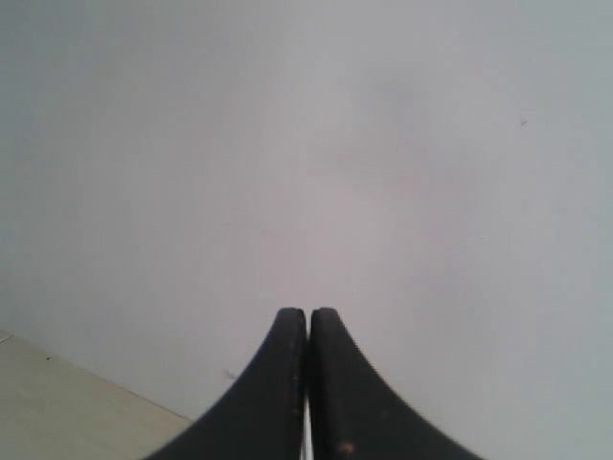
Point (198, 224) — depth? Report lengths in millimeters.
607 millimeters

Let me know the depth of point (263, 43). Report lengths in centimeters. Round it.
48 centimeters

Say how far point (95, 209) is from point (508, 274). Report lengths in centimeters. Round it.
55 centimeters

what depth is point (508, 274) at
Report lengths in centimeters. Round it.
46 centimeters

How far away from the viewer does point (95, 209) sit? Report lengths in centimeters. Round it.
68 centimeters

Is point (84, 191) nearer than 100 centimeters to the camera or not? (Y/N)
Y

